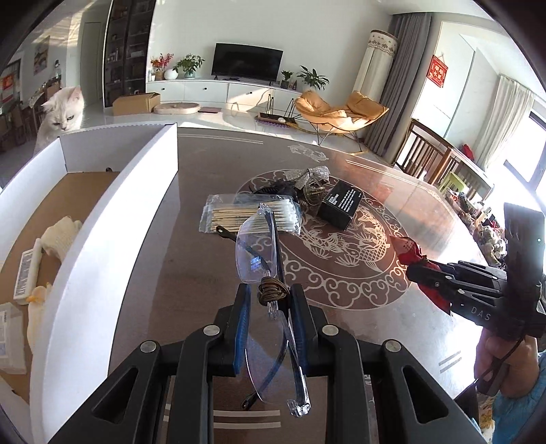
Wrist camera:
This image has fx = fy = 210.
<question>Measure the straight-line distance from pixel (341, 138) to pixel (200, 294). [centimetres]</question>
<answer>268.4</answer>
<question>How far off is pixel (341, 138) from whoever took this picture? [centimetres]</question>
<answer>235.2</answer>
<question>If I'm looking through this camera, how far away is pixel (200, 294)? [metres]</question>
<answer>0.237</answer>
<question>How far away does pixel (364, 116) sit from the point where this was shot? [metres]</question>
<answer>1.783</answer>
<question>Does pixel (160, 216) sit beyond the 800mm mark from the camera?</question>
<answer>Nope.</answer>
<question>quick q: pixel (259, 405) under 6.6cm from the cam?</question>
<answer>Nope.</answer>
